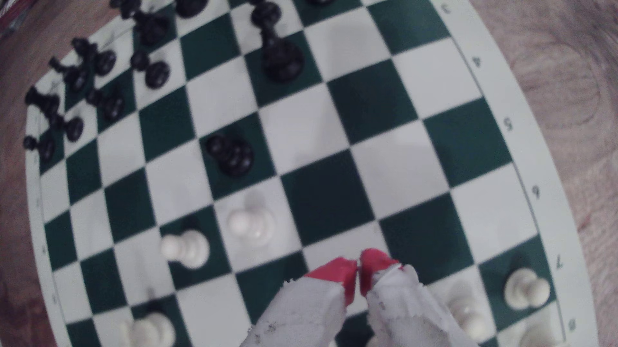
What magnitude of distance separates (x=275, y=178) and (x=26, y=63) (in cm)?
30.1

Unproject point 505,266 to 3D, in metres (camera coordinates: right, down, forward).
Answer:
(0.086, 0.041, 0.169)

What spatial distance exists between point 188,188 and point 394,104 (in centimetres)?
11.6

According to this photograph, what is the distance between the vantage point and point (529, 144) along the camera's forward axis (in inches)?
7.00

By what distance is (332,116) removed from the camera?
19.8cm

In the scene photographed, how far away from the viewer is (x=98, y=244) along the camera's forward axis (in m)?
0.21

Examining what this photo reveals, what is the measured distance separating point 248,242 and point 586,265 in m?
0.18

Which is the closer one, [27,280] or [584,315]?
[584,315]

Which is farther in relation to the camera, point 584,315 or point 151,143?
point 151,143

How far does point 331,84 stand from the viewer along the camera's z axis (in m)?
0.20

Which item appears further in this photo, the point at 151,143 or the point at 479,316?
the point at 151,143

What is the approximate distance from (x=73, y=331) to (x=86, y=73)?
18.5cm

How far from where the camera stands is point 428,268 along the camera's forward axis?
0.575 feet

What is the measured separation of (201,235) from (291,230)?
0.05m

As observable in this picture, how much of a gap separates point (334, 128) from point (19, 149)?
10.80 inches

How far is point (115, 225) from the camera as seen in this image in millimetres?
207

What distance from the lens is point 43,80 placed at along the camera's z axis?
24.4cm

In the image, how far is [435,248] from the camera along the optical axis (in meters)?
0.18

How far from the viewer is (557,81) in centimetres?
18.1

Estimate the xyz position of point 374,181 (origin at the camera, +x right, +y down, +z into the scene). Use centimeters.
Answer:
(2.4, 0.0, 18.8)

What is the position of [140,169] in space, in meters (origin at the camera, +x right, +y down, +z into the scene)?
(-0.108, -0.007, 0.211)
